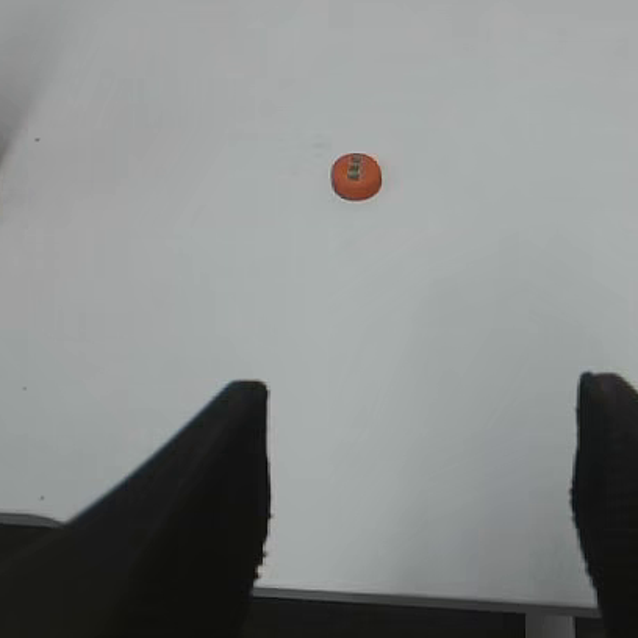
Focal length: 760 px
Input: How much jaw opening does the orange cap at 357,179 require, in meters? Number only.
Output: 0.026
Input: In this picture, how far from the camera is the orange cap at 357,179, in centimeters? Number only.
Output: 41.5
